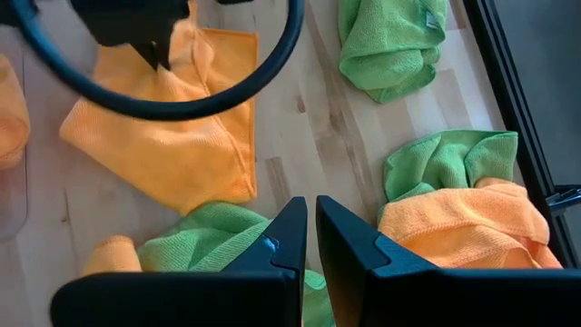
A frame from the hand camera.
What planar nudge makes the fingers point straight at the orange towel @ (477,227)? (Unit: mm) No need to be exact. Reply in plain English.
Shift it 171mm to the right and 103mm down.

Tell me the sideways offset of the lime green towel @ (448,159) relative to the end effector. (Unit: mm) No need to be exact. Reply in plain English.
183mm to the right, roughly.

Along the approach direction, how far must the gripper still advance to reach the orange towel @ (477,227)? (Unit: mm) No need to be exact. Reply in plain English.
The orange towel @ (477,227): 146mm.

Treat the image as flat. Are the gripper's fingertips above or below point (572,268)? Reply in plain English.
In the image, the gripper's fingertips are above point (572,268).

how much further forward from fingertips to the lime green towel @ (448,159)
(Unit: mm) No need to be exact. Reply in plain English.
Approx. 238mm.

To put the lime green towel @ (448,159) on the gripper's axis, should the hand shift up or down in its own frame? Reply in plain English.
Move the gripper down.

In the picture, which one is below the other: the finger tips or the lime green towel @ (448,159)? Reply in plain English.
In the picture, the finger tips are below the lime green towel @ (448,159).

